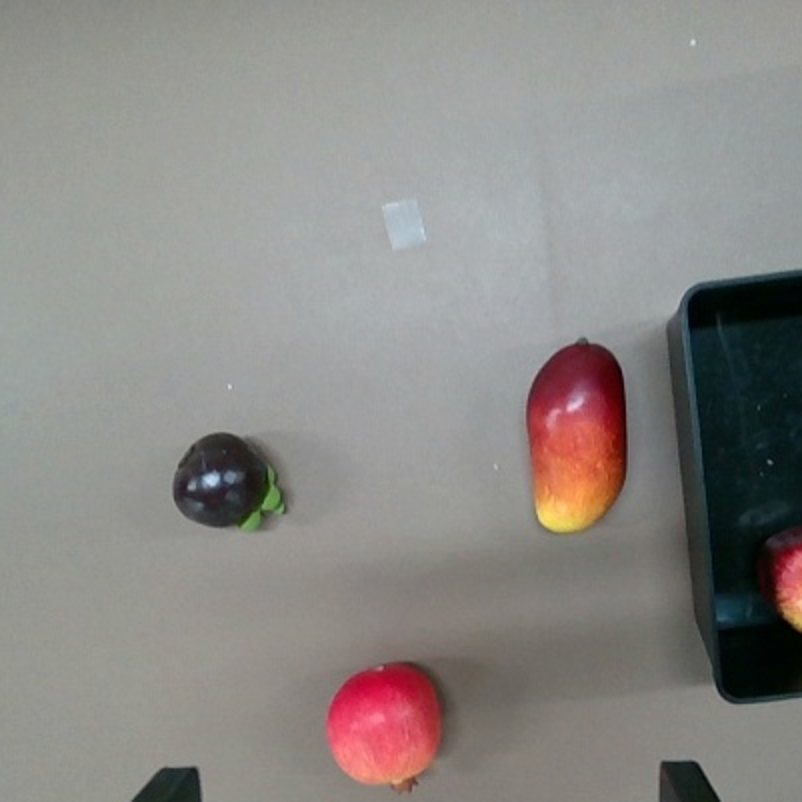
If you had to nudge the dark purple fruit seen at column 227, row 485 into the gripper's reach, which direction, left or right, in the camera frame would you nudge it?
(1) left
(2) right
(2)
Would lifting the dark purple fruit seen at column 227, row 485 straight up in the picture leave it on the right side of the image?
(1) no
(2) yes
(1)
